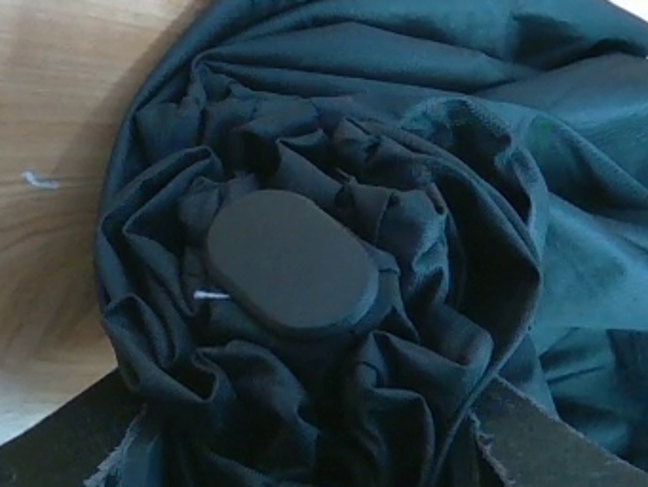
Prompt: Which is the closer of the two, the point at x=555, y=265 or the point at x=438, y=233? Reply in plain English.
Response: The point at x=438, y=233, I think.

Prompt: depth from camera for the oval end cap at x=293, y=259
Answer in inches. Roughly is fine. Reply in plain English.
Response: Somewhere near 4 inches.

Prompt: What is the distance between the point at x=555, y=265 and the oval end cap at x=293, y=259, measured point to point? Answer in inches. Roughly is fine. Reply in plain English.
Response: Approximately 3 inches.

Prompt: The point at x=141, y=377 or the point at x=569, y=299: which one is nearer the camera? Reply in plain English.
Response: The point at x=141, y=377 is the nearer one.

